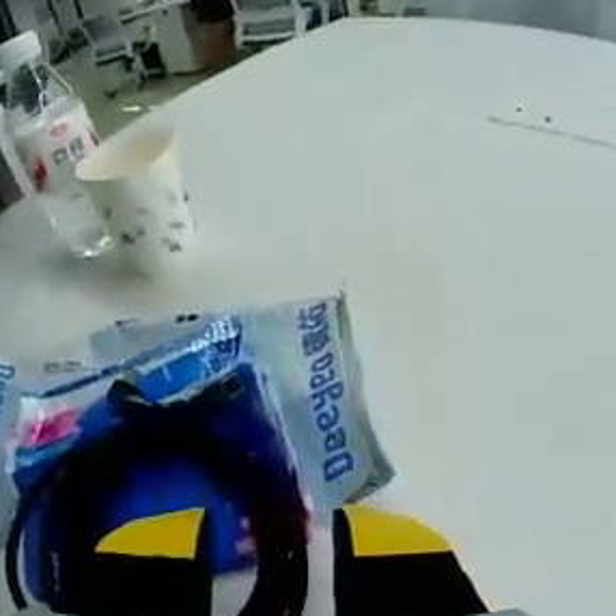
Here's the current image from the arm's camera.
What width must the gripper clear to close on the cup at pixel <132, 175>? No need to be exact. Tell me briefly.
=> My estimate is 5 cm.
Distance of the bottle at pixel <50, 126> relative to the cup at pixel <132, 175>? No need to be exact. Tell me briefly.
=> It comes to 9 cm.
